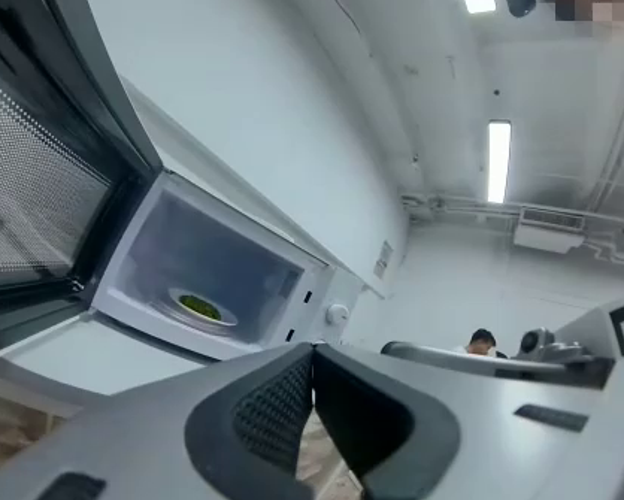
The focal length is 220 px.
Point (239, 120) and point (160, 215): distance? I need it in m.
1.41m.

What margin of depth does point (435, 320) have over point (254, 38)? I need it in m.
1.87m.

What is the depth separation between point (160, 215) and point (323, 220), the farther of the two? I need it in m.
1.91m.

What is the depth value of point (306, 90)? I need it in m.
1.75m.

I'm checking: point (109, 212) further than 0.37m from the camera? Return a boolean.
False

